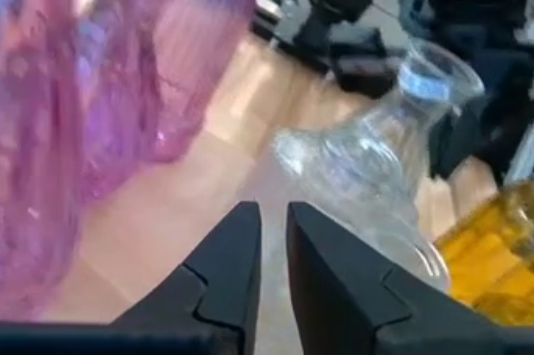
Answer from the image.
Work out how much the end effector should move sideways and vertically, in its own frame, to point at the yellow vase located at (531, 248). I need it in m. 0.11m to the right, 0.05m down
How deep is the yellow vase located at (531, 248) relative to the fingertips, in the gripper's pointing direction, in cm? 7cm
